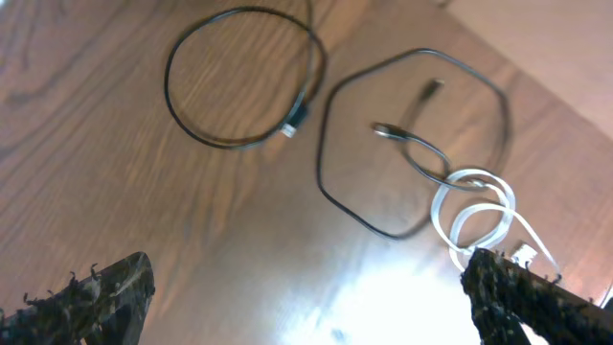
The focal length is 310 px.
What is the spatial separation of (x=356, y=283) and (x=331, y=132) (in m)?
0.186

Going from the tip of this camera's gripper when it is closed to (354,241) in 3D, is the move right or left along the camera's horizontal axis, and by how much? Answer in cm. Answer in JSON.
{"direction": "right", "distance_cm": 6.3}

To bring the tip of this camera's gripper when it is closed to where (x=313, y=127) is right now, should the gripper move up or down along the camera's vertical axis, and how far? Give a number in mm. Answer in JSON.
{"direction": "up", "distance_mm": 86}

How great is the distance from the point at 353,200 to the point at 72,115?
1.139ft

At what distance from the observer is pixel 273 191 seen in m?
0.373

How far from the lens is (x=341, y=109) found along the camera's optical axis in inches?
14.72

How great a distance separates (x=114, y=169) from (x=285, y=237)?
21.8 centimetres

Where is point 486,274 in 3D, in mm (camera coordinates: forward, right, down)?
(86, 51, 29)

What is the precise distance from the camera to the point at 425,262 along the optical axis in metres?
0.383

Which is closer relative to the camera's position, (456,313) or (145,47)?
(145,47)

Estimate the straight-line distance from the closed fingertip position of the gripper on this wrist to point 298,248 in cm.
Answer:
28.7

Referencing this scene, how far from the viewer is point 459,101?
0.379 m

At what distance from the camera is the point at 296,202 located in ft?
1.228

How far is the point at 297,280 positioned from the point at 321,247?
0.161ft

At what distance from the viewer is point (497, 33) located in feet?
1.168

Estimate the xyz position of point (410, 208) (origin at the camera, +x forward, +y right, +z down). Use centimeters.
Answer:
(38.0, 13.1, 4.6)

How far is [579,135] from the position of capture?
386 millimetres

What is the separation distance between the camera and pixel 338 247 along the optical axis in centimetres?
37.8

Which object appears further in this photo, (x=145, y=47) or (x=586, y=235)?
(x=586, y=235)

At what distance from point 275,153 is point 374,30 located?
19.1cm

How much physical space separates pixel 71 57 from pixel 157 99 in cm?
11.0

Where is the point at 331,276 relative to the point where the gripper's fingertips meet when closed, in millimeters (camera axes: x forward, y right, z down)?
(284, 35, 94)

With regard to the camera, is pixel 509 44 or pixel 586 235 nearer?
pixel 509 44

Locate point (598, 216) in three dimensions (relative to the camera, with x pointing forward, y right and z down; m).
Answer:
(0.390, 0.373, 0.057)

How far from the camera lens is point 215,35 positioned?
0.365 meters
